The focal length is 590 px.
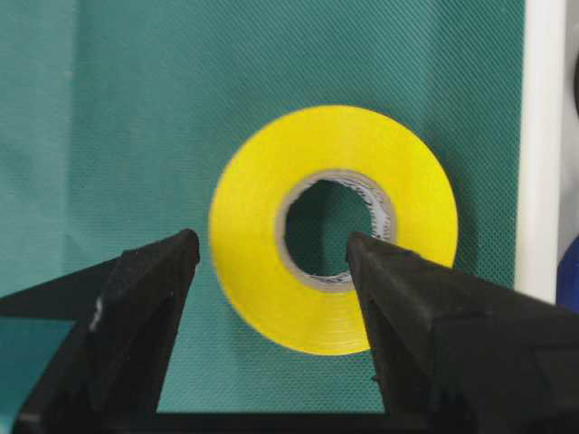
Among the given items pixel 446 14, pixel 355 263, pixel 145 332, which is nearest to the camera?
pixel 145 332

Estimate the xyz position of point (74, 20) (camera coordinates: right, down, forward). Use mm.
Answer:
(-68, -66, 189)

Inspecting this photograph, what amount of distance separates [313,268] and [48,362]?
0.403 feet

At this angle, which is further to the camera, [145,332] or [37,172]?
[37,172]

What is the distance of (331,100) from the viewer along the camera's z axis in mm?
195

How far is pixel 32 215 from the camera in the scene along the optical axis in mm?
188

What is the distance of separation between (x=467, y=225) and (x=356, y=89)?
5.9cm

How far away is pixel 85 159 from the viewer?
18.9 centimetres

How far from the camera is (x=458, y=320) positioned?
90 mm

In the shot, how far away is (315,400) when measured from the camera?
0.637 ft

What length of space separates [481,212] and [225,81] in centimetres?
9.6

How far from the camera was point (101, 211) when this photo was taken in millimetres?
189

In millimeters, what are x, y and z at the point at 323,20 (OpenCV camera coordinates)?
(13, -68, 195)

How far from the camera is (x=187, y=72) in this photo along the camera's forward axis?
0.19 metres

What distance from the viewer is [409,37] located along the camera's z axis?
197 mm

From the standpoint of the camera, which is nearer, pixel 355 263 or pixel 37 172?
pixel 355 263

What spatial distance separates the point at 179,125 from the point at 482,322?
130 millimetres

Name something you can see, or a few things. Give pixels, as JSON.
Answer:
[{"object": "yellow ring", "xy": [245, 227]}]
